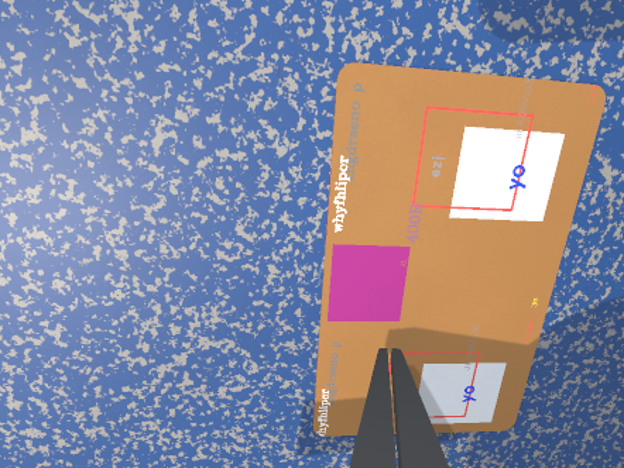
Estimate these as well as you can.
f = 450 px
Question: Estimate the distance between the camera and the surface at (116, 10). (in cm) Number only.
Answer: 8.0

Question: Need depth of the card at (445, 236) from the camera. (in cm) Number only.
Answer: 9.5

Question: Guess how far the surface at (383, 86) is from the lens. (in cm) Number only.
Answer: 8.5

